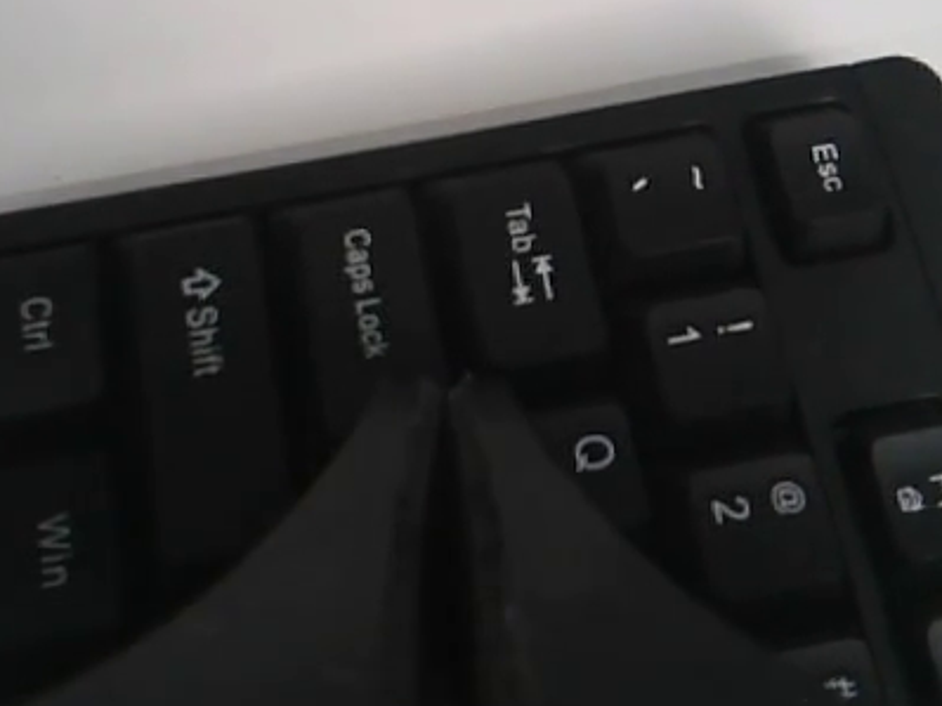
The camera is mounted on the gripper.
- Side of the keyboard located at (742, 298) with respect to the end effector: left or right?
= right
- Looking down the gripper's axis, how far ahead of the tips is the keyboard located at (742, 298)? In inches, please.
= 0.8
